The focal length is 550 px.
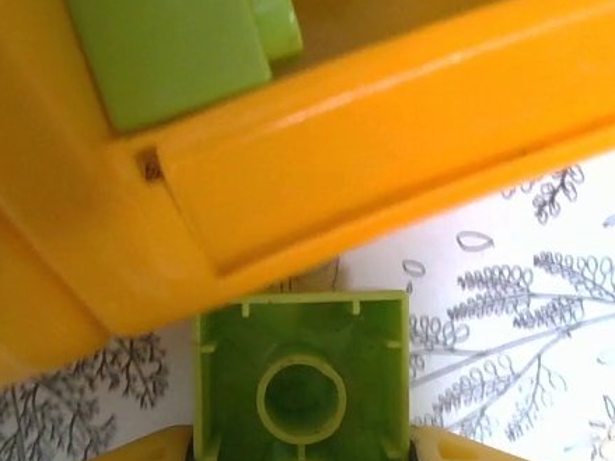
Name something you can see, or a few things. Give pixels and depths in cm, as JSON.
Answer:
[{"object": "lime green plastic brick", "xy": [301, 395], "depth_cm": 8.7}, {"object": "flowery tabletop", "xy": [566, 310], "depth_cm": 10.9}]

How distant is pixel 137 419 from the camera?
0.100 m

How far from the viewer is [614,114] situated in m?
0.072

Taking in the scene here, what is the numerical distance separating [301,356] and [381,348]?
0.046ft

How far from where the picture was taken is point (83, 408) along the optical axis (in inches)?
3.91

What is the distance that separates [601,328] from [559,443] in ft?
0.080

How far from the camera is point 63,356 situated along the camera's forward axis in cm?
6.4

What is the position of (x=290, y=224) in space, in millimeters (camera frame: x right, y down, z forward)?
(-2, -1, 61)

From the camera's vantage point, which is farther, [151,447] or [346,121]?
[151,447]

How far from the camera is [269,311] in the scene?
9.0 centimetres

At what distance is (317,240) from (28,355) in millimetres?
36

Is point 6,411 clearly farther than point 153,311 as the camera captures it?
Yes

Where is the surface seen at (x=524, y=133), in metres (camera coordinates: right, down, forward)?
(0.027, -0.012, 0.069)

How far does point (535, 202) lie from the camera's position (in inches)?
4.31

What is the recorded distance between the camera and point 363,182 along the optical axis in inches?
2.44

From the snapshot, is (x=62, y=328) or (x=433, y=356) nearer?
(x=62, y=328)

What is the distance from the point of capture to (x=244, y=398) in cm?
8.8
